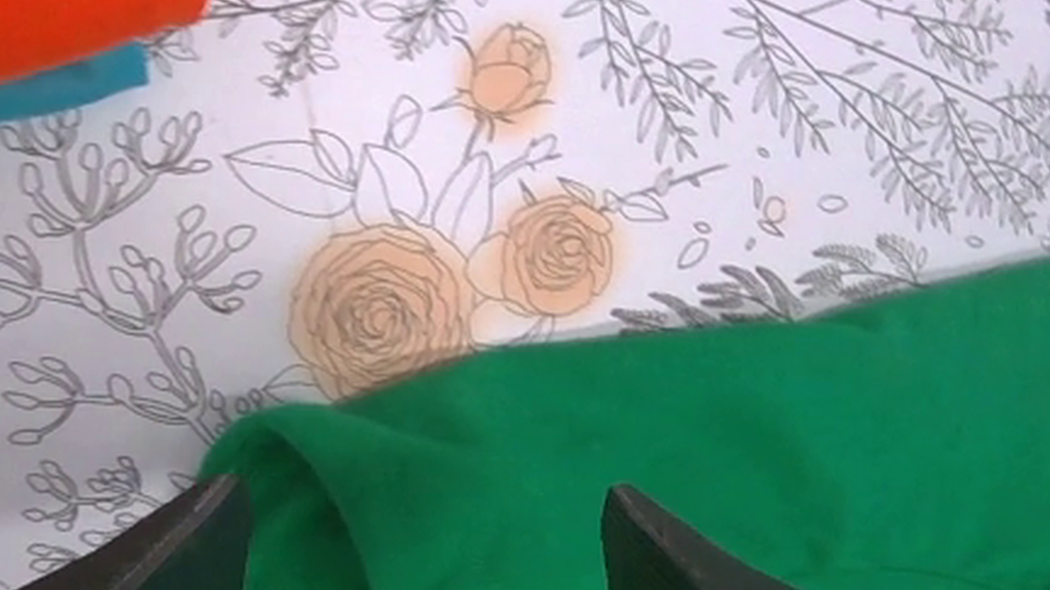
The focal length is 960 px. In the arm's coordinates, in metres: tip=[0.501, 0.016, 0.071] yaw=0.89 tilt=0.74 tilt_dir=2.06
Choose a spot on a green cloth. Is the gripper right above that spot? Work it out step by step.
Green cloth: at (975, 462)
Going straight down, the gripper lands at: (362, 448)
Offset right in the image: about 0.169 m
Offset up in the image: about -0.023 m
Image right, in the arm's axes = (cos(yaw), sin(yaw)) = (cos(0.89), sin(0.89)) = (0.629, 0.777)
Image up, in the arm's axes = (-sin(yaw), cos(yaw)) = (-0.777, 0.629)
Move = offset right * image right + offset up * image up = 0.169 * (0.629, 0.777) + (-0.023) * (-0.777, 0.629) = (0.124, 0.117) m
New position = tip + move = (0.501, 0.016) + (0.124, 0.117) = (0.625, 0.133) m
Length of the move = sqrt(0.124^2 + 0.117^2) = 0.170 m
Lined up (within 0.02 m)? 0.170 >= 0.02, so no
